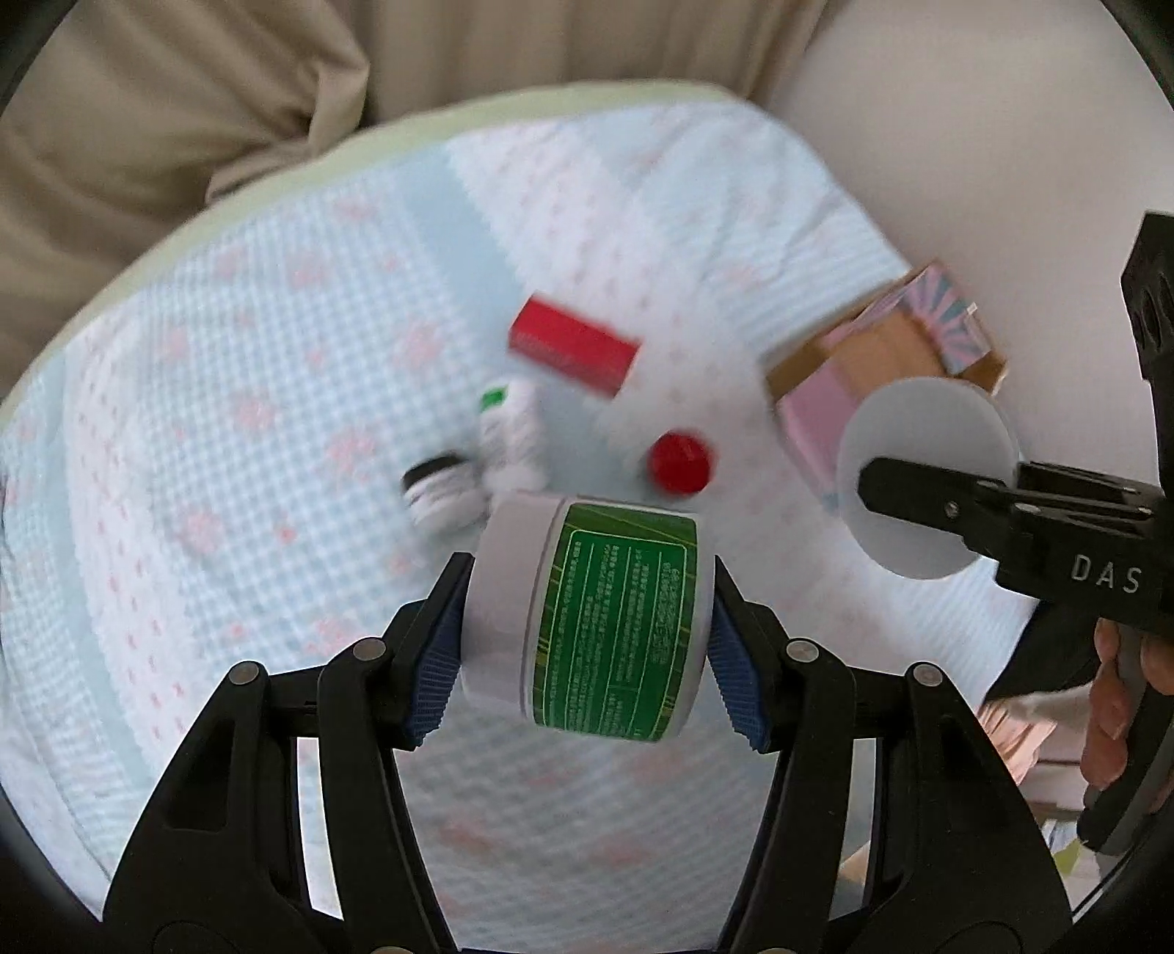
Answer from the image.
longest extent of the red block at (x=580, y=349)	10 centimeters
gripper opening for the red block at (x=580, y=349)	5 centimeters
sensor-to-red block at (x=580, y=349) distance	36 centimeters
